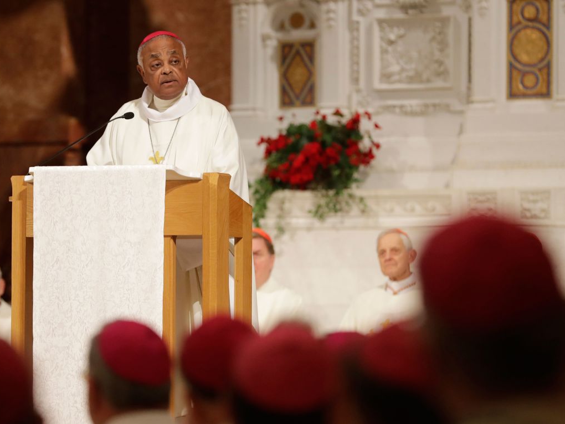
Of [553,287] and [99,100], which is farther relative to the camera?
[99,100]

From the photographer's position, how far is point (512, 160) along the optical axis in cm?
1591

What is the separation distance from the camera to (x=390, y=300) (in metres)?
12.3

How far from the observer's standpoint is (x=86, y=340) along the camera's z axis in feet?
25.7

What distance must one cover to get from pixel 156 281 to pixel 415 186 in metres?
9.17

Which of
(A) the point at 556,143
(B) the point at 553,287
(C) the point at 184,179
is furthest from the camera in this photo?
(A) the point at 556,143

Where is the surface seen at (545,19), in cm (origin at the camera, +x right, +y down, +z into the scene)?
(232, -170, 1652)

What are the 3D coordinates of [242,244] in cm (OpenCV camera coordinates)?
(-19, 16, 891)

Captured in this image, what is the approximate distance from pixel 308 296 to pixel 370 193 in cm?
98

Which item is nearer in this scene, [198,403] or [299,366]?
[299,366]

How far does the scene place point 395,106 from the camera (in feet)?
56.4

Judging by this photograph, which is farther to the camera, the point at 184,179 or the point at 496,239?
the point at 184,179

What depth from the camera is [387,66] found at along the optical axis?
1737 cm

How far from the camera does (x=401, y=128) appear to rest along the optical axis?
676 inches

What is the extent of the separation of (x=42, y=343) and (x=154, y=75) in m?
2.33

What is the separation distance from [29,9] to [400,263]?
610cm

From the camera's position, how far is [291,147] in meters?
15.8

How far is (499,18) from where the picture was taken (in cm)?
1659

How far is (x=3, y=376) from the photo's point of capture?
2.98m

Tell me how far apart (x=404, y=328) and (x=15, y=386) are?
2.06 feet

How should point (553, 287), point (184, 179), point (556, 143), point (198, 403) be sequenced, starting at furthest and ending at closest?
point (556, 143)
point (184, 179)
point (198, 403)
point (553, 287)

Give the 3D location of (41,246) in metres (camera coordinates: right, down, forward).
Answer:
(-1.03, 0.15, 8.02)

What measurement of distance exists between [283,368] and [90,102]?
586 inches
